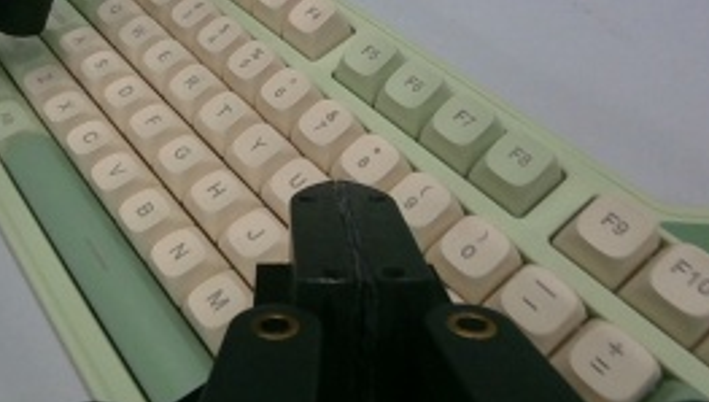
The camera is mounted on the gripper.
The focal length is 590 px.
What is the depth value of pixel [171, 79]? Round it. I'd estimate 20 cm.
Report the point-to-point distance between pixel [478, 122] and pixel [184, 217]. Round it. 9 cm
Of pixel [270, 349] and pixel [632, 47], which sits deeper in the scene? The farther one is pixel [632, 47].
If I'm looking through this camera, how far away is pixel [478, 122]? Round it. Estimated at 17 cm.
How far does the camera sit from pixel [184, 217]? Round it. Pixel [184, 217] sits about 17 cm away.
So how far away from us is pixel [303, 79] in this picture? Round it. It's roughly 18 cm from the lens.
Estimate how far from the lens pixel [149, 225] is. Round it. The camera is 16 cm from pixel [149, 225].
